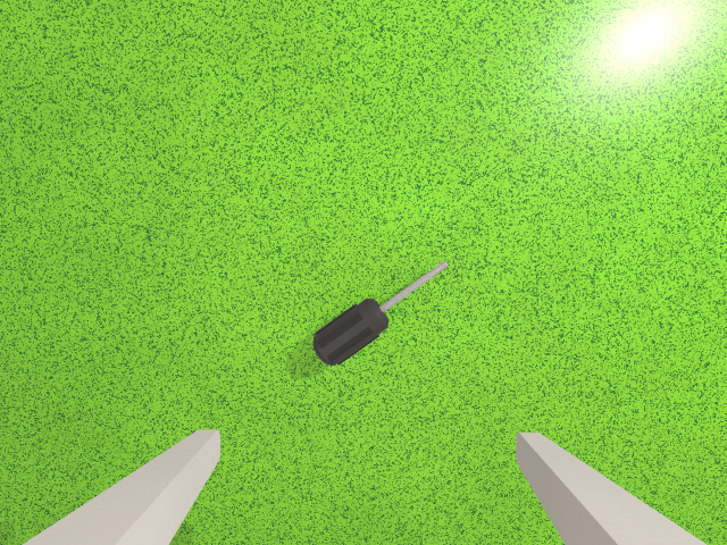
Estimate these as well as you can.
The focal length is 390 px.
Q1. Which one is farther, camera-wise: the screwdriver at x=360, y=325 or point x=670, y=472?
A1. Point x=670, y=472 is more distant.

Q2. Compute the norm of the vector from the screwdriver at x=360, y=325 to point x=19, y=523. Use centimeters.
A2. Best guess: 26 cm.

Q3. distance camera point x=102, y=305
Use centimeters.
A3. Roughly 23 cm.

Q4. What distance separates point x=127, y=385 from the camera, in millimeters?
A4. Point x=127, y=385 sits about 240 mm away.

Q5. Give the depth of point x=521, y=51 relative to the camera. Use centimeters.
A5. It's 22 cm away.

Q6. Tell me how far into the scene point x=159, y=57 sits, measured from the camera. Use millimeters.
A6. The camera is 216 mm from point x=159, y=57.

